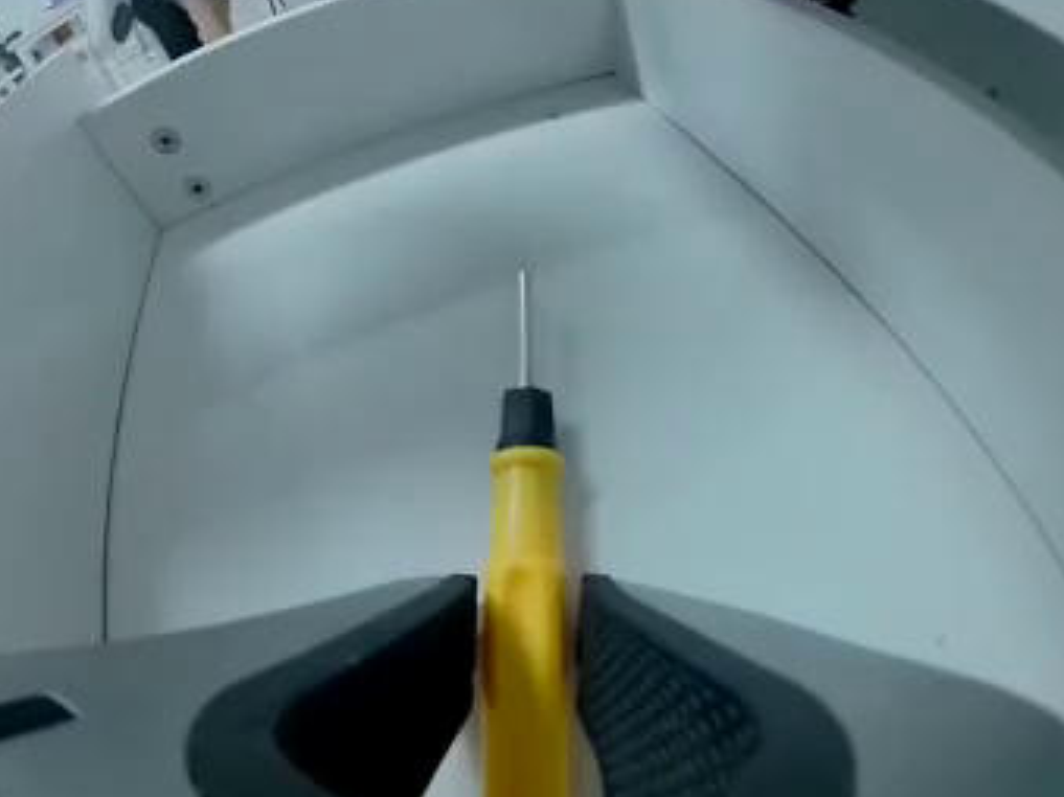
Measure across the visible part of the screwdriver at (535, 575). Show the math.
Actual span ≈ 2.0 cm
Edge pixels: (484, 575), (566, 575)
Apparent span = 566 − 484 = 82 px
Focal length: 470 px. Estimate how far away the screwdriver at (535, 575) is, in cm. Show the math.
Depth = focal length × actual span / apparent span = 470 × 2.0 / 82 = 11.5 cm
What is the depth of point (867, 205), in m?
0.135
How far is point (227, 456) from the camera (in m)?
0.151
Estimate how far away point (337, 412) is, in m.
0.156
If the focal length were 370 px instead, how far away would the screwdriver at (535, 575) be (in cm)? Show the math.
Depth = focal length × actual span / apparent span = 370 × 2.0 / 82 = 9.0 cm
